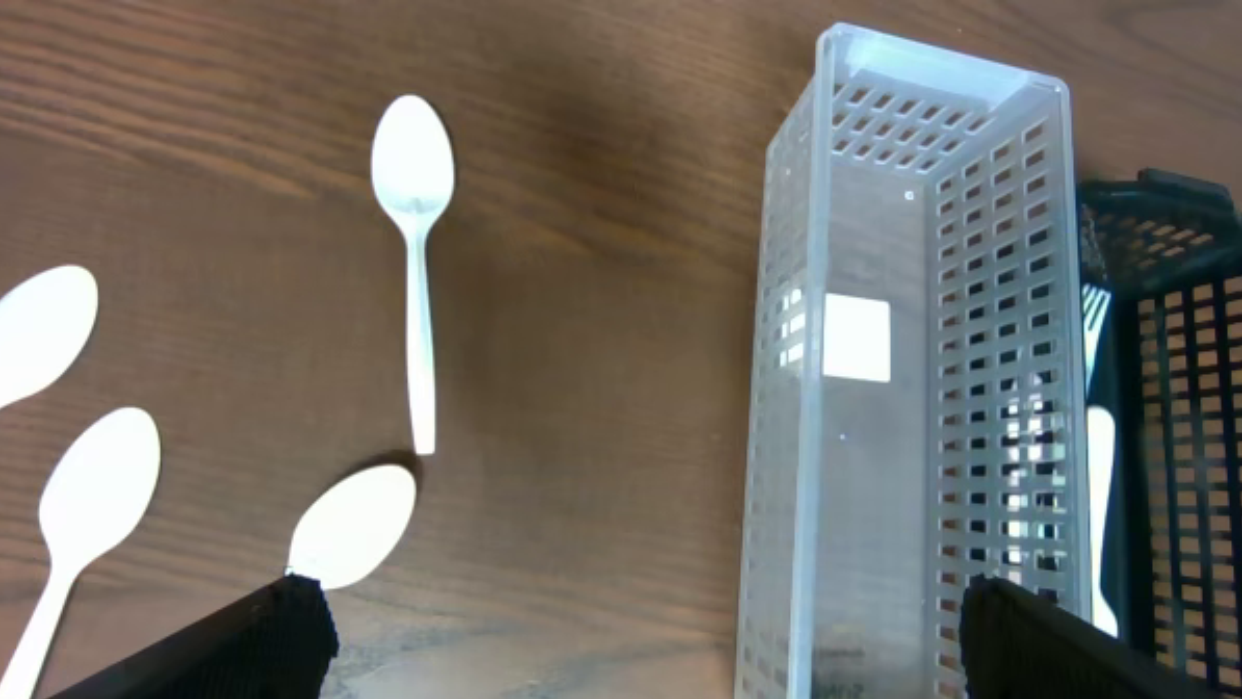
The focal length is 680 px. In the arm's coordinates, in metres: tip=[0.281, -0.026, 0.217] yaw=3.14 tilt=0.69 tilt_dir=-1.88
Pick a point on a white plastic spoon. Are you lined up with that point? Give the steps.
White plastic spoon: at (30, 335)
Spot straight below the gripper: (514, 539)
Gap right in the picture ≈ -0.205 m
Gap up in the picture ≈ 0.083 m
Picture right, in the arm's axes = (cos(yaw), sin(yaw)) = (cos(3.14), sin(3.14)) = (-1.000, 0.002)
Picture up, in the arm's axes = (-sin(yaw), cos(yaw)) = (-0.002, -1.000)
Move = gap right * picture right + gap up * picture up = -0.205 * (-1.000, 0.002) + 0.083 * (-0.002, -1.000) = (0.205, -0.083) m
New position = tip + move = (0.281, -0.026) + (0.205, -0.083) = (0.486, -0.109) m
Distance to move = sqrt(0.205^2 + (-0.083)^2) = 0.221 m
Lined up (within 0.02 m)? 0.221 >= 0.02, so no
